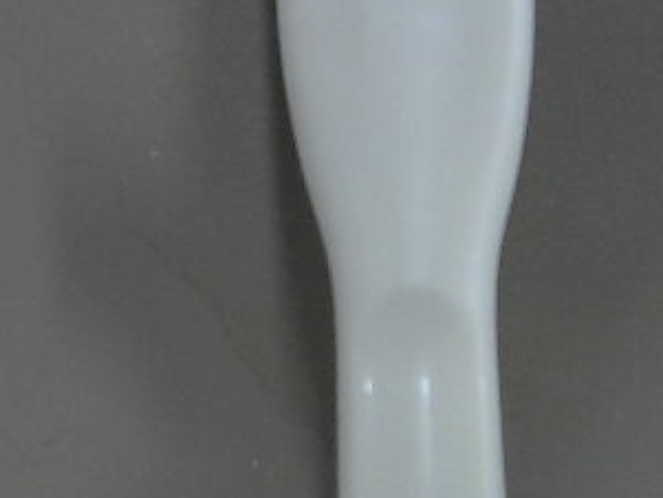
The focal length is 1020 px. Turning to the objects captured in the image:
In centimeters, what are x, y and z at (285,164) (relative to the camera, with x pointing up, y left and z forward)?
(1.8, 1.0, 21.7)

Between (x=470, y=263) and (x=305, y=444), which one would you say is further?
(x=305, y=444)

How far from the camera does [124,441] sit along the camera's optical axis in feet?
0.740

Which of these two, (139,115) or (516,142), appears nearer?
(516,142)

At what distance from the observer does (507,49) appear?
0.539ft

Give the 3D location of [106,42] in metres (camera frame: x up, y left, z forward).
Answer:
(0.043, 0.047, 0.215)

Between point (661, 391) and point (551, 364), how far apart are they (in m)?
0.025

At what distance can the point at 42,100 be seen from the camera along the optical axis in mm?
216

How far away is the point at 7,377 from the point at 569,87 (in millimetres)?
137

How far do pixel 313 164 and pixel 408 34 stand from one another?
0.027 metres

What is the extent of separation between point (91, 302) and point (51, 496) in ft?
0.148

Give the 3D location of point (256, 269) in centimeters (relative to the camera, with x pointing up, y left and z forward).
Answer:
(-0.5, 1.6, 22.0)

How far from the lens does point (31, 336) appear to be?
0.223 metres

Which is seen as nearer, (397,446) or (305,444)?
(397,446)

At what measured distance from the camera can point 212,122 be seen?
0.216 m

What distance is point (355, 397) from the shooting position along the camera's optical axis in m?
0.165

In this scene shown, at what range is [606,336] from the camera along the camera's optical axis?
0.219m

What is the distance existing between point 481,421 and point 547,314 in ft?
0.203

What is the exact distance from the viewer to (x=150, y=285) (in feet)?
0.725

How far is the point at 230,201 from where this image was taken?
0.218 m

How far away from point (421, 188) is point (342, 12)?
0.031 m
